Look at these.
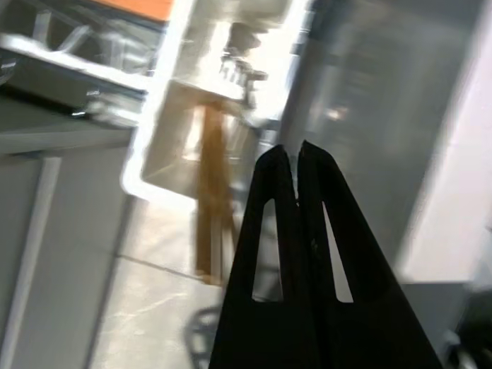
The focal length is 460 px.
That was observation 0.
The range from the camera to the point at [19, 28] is 39.9 centimetres.
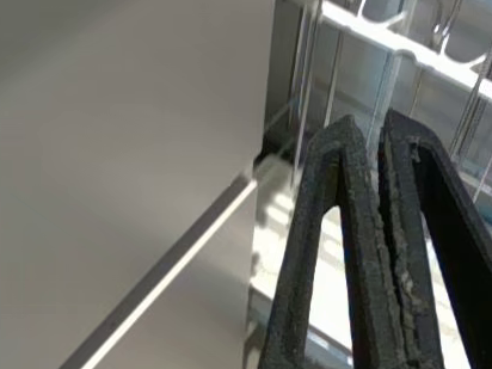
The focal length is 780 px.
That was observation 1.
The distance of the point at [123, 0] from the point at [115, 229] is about 14.2 centimetres.
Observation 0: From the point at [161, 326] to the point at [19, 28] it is 72.2 centimetres.
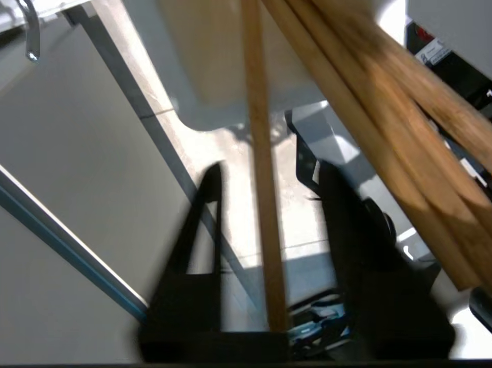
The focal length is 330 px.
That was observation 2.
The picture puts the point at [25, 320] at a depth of 31.9 centimetres.
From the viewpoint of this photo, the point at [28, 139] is 38.5 centimetres away.
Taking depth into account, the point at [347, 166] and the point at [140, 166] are 37.8 centimetres apart.
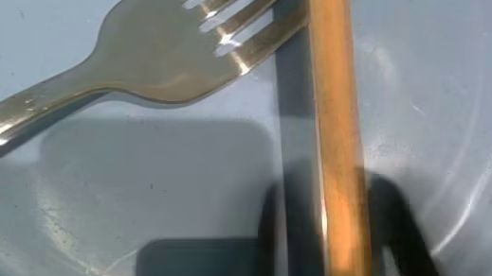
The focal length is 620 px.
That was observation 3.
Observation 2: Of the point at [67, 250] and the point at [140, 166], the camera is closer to the point at [67, 250].
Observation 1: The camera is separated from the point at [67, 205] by 37.0 centimetres.
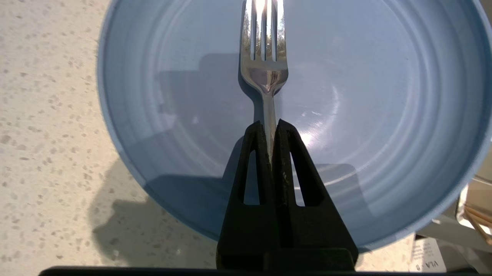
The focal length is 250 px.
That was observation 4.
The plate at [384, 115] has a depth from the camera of 14.5 centimetres.
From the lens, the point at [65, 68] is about 15.0 centimetres away.
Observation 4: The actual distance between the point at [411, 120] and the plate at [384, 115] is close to 1.5 centimetres.
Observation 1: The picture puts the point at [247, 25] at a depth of 43.8 centimetres.
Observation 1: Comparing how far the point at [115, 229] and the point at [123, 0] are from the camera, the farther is the point at [115, 229].
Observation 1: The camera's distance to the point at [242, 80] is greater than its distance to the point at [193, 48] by 7.2 centimetres.
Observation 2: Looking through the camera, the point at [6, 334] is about 29.9 centimetres away.
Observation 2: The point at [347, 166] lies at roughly 58.5 centimetres from the camera.
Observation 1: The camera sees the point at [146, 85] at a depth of 37.6 centimetres.
